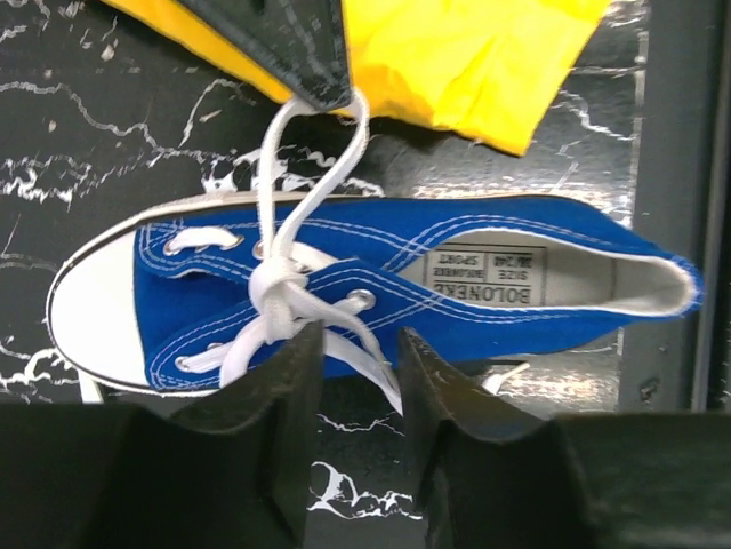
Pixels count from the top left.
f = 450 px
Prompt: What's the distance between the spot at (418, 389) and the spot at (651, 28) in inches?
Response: 7.9 inches

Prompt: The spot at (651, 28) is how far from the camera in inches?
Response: 7.6 inches

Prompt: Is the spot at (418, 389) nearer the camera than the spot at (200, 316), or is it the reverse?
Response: The spot at (418, 389)

